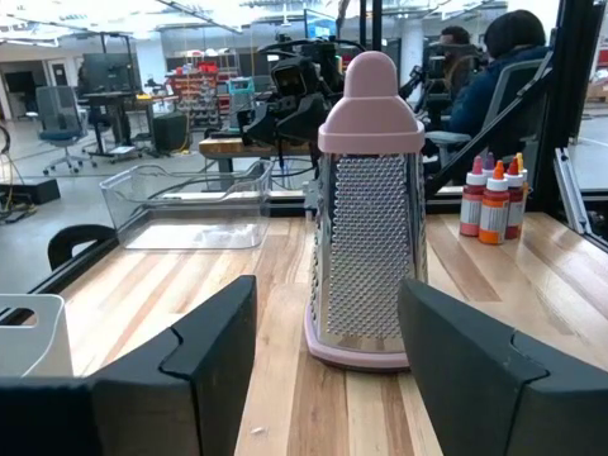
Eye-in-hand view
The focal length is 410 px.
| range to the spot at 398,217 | 0.32 m |
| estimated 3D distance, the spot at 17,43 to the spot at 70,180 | 1.43 m |
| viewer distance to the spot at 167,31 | 4.12 m |
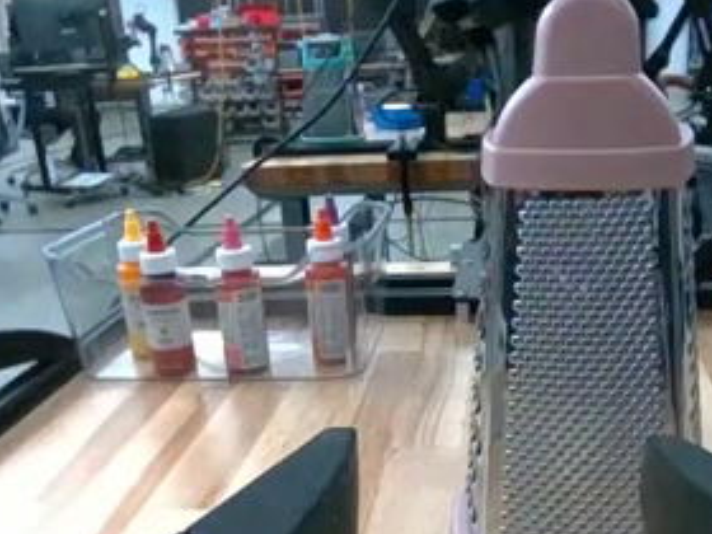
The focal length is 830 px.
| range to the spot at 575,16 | 0.33 m |
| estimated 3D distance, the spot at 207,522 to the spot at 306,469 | 0.02 m |
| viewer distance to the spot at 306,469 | 0.09 m |
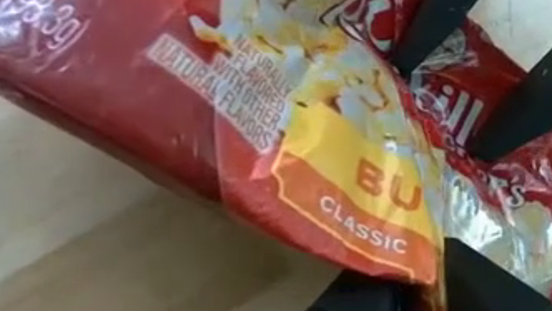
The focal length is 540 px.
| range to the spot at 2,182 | 0.12 m |
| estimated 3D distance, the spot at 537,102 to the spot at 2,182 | 0.12 m |
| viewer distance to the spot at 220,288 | 0.13 m |
